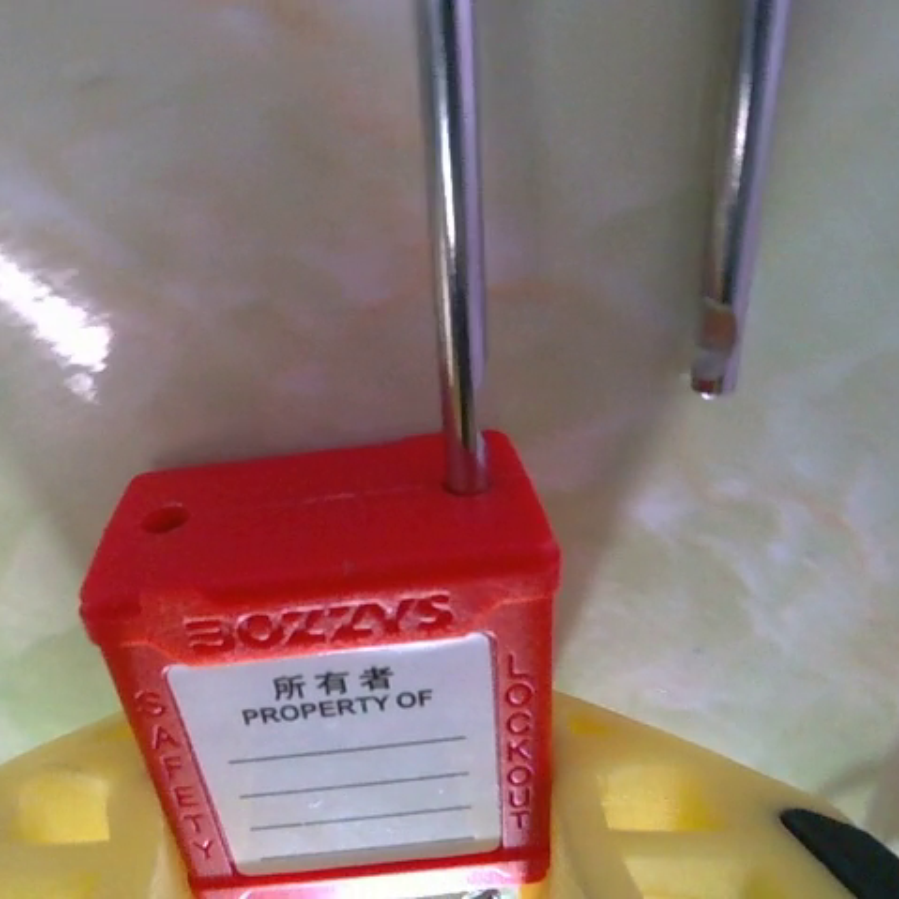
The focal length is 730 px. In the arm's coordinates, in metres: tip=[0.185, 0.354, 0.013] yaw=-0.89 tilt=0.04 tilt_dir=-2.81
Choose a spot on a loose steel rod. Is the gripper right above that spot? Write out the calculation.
Loose steel rod: at (734, 186)
Where the gripper would land: (360, 736)
Offset right in the image ≈ 0.034 m
Offset up in the image ≈ 0.065 m
Image right, in the arm's axes = (cos(yaw), sin(yaw)) = (cos(-0.89), sin(-0.89)) = (0.629, -0.777)
Image up, in the arm's axes = (-sin(yaw), cos(yaw)) = (0.777, 0.629)
Move = offset right · image right + offset up · image up = 0.034 · (0.629, -0.777) + 0.065 · (0.777, 0.629) = (0.072, 0.014) m
New position = tip + move = (0.185, 0.354) + (0.072, 0.014) = (0.257, 0.368) m
Distance to move = √(0.072² + 0.014²) = 0.073 m
Lined up (within 0.02 m)? 0.073 ≥ 0.02, so no
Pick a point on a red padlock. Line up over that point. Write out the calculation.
Red padlock: at (325, 655)
Where the gripper would land: (360, 736)
Offset right in the image ≈ -0.002 m
Offset up in the image ≈ 0.030 m
Image right, in the arm's axes = (cos(yaw), sin(yaw)) = (cos(-0.89), sin(-0.89)) = (0.629, -0.777)
Image up, in the arm's axes = (-sin(yaw), cos(yaw)) = (0.777, 0.629)
Move = offset right · image right + offset up · image up = -0.002 · (0.629, -0.777) + 0.030 · (0.777, 0.629) = (0.022, 0.020) m
New position = tip + move = (0.185, 0.354) + (0.022, 0.020) = (0.207, 0.374) m
Distance to move = √(0.022² + 0.020²) = 0.030 m
Lined up to begin with (within 0.02 m)? 0.030 ≥ 0.02, so no
